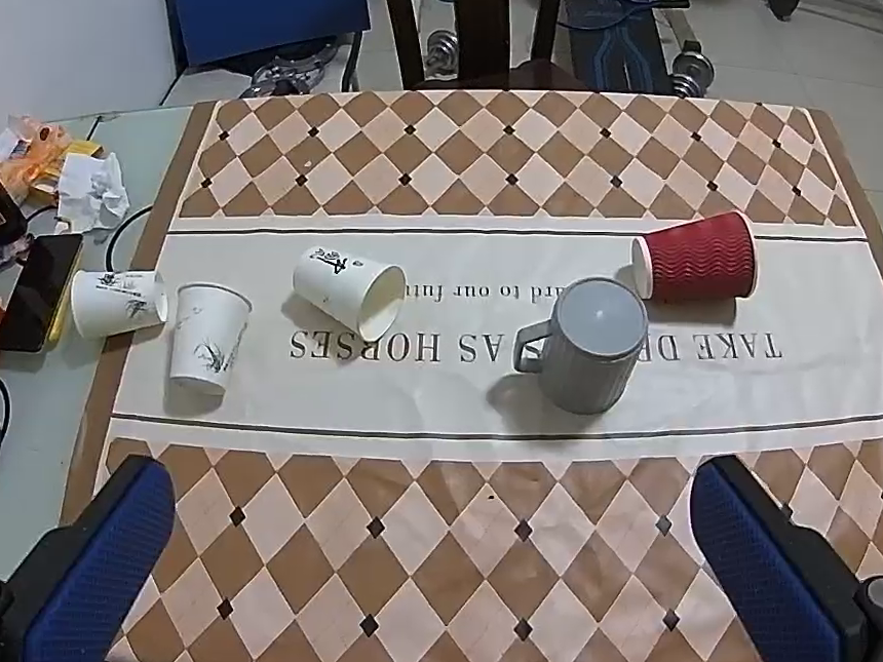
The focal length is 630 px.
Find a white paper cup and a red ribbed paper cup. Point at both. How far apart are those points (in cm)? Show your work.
White paper cup: pixel (350, 290), depth ≈ 54.4 cm
Red ribbed paper cup: pixel (697, 258), depth ≈ 54.4 cm
Offset in the image plane ≈ 31.6 cm
Depth offset = 54.4 - 54.4 = 0.0 cm
Distance = √(offset in the image plane² + depth offset²) = √(31.6² + 0.0²) = 31.6 cm
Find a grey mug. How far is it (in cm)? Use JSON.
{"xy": [584, 345], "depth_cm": 46.4}
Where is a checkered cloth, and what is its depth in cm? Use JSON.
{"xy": [507, 535], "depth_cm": 47.6}
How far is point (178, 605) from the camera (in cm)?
44.4
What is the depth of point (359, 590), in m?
0.453
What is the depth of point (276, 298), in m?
0.618
